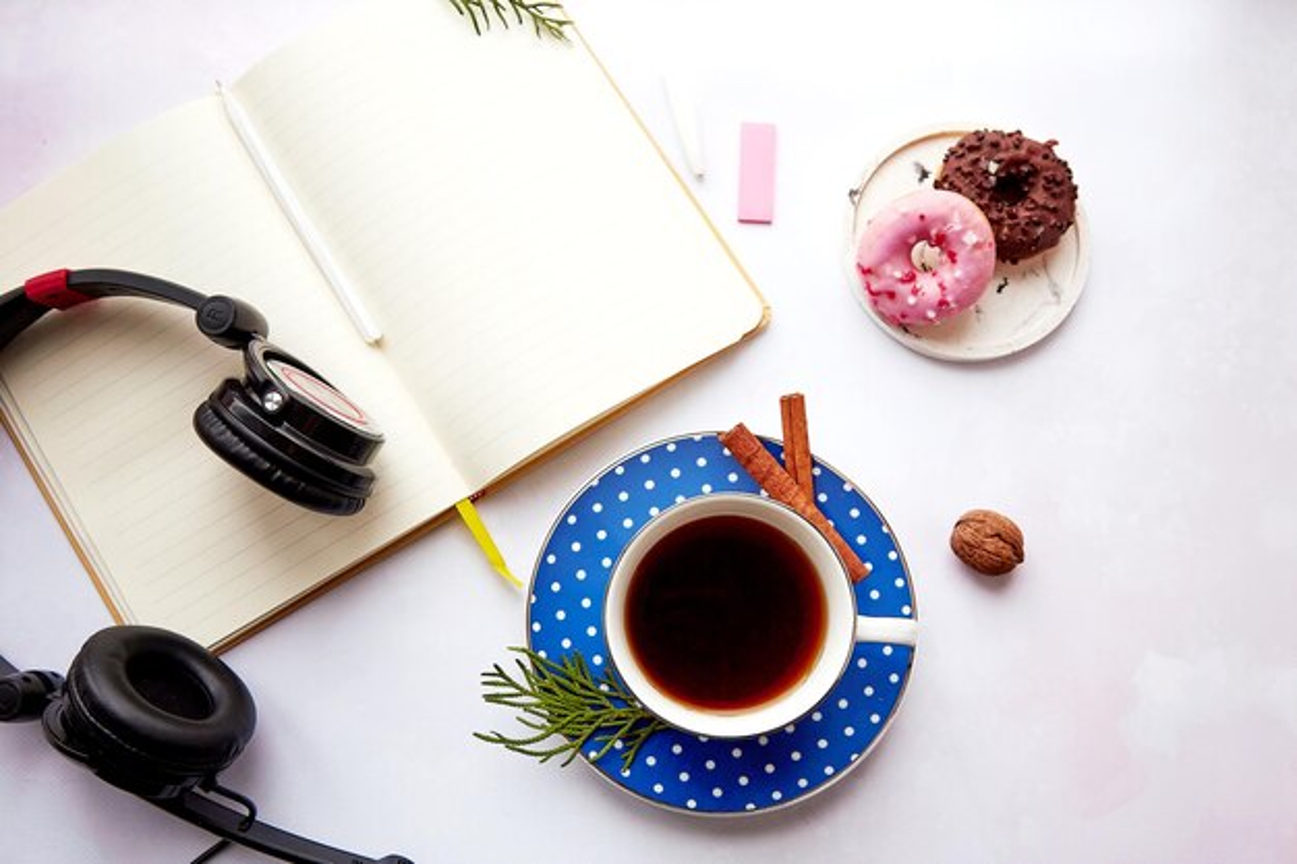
grip width for the headphone ear cup at x=154, y=709: 7cm
the white pen at x=301, y=220 span: 13cm
Euclidean distance the white coffee cup at x=831, y=630 to the white pen at x=301, y=220: 28cm
